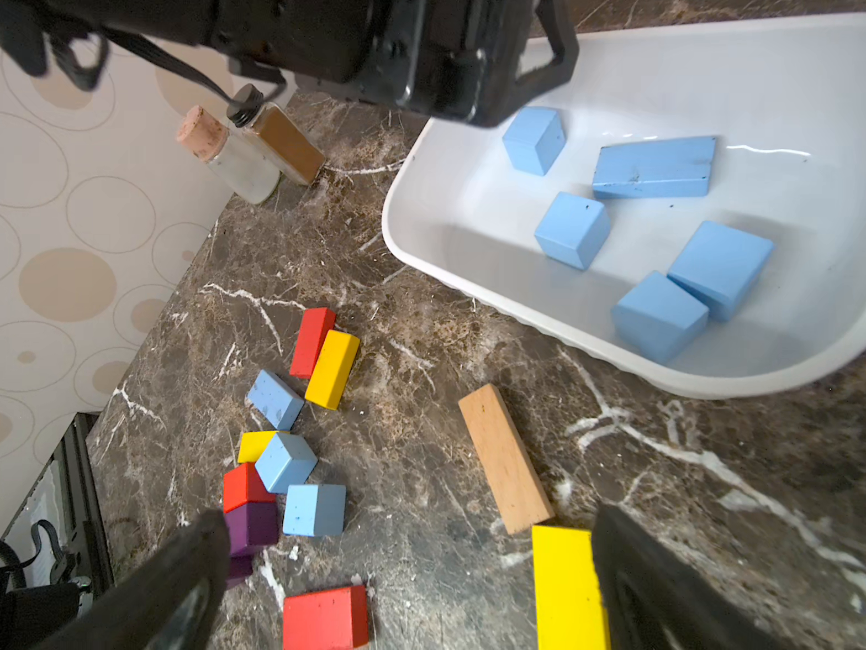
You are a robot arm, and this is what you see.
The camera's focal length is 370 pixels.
side shift to align with the yellow bar at (564, 584): 0.074 meters right.
the wooden bar at (503, 458) along-axis offset from fingertips: 0.094 meters.
the yellow bar at (564, 584) vertical offset from gripper line, gripper frame: 0.099 meters down.
the yellow bar at (564, 584) distance along gripper axis: 0.043 meters.
the wooden bar at (503, 458) side relative to gripper (left/right): Right.
